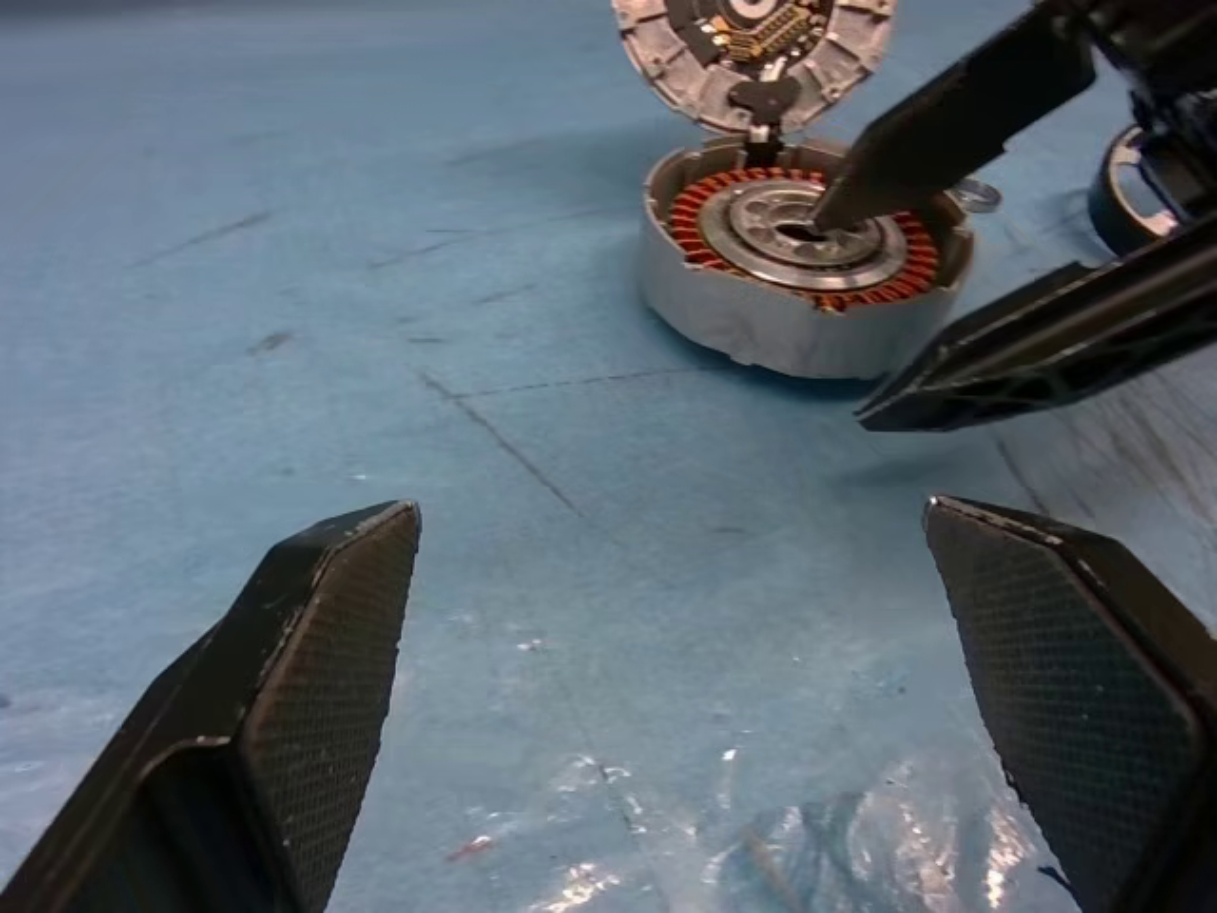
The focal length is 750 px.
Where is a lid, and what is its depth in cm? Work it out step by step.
Pixel: (736, 65)
Edges: (636, 66), (877, 66)
Apparent span = 877 - 636 = 241 px
Real span ≈ 7.7 cm
Depth = focal length * real span / apparent span = 750 * 7.7 / 241 = 24.0 cm
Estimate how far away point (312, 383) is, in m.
0.199
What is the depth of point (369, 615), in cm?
8.6
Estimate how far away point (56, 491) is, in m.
0.171
